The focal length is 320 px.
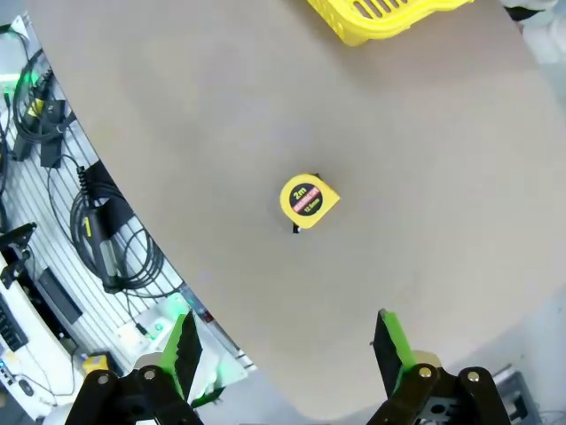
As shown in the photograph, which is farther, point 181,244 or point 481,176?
point 181,244

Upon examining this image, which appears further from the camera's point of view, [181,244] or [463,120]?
[181,244]

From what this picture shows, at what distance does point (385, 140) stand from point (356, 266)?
16.4 centimetres

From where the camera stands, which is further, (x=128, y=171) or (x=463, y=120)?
(x=128, y=171)

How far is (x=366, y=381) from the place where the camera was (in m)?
0.454

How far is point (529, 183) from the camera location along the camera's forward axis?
327mm

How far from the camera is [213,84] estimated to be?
389 mm

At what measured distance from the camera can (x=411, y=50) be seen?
1.065ft

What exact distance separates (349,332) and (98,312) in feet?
2.058

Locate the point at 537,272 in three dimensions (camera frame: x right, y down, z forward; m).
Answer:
(0.359, 0.081, 0.350)

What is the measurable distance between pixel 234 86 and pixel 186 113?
0.246 feet

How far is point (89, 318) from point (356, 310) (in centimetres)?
68.8

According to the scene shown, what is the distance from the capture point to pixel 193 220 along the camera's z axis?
444mm

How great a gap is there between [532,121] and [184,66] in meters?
0.456

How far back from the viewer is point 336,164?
384 mm

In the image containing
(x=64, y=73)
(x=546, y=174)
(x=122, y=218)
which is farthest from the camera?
(x=122, y=218)

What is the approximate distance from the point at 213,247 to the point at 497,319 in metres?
0.429

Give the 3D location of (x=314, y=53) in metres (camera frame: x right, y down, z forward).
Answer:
(0.038, -0.189, 0.354)

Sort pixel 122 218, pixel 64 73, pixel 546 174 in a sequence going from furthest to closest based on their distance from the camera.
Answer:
1. pixel 122 218
2. pixel 64 73
3. pixel 546 174

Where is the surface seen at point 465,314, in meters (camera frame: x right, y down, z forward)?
(0.257, 0.141, 0.390)

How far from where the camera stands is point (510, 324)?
1.236 feet

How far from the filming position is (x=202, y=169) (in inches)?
16.64

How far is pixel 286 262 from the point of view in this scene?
43.1 cm
